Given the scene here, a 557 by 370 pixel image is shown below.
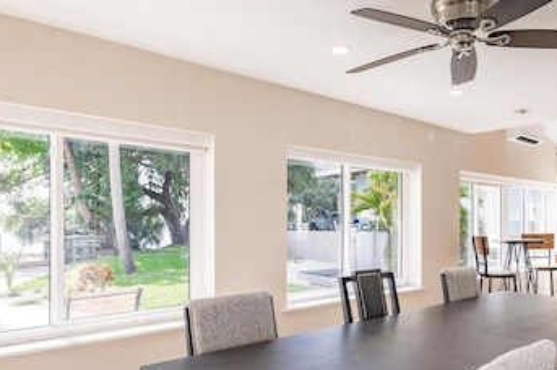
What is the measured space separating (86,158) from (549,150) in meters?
6.32

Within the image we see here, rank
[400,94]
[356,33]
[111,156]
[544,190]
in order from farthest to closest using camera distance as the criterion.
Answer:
[544,190] → [400,94] → [111,156] → [356,33]

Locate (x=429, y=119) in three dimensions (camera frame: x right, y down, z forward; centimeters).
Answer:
(156, -67, 474)

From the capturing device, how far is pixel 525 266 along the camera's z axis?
18.8 feet

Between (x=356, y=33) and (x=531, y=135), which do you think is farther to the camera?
(x=531, y=135)

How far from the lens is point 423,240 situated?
4767mm

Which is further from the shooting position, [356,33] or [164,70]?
[164,70]

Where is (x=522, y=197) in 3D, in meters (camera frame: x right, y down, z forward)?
(3.57, 0.17, 6.50)

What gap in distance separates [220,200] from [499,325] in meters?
2.01

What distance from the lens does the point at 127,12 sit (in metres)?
2.65

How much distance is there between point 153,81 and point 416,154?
274 cm

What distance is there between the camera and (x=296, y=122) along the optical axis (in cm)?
387

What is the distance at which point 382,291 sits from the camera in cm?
275

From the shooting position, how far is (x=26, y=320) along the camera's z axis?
2.85m

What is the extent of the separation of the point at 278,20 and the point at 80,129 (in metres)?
1.34

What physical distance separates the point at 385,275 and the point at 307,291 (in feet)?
4.37

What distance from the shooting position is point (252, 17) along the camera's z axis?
102 inches

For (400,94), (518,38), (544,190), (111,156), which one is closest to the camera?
(518,38)

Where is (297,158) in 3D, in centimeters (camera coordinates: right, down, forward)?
(18, -21, 401)

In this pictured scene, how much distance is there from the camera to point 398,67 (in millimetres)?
3252

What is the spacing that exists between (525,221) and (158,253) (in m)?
5.49

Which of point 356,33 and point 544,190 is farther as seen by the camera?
point 544,190

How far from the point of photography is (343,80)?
360 centimetres
